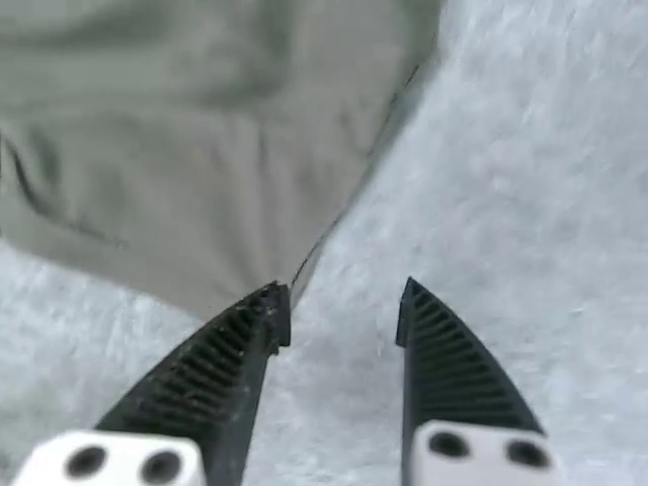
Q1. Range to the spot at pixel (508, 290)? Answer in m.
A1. Depth: 0.217 m.

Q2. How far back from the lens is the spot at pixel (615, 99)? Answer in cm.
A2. Approximately 18.8 cm.

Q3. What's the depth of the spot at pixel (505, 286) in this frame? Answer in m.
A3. 0.217 m, roughly.

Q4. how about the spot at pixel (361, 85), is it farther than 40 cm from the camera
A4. no

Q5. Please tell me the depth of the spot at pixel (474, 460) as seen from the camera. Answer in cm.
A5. 7.2 cm.

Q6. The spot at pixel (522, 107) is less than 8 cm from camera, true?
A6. no

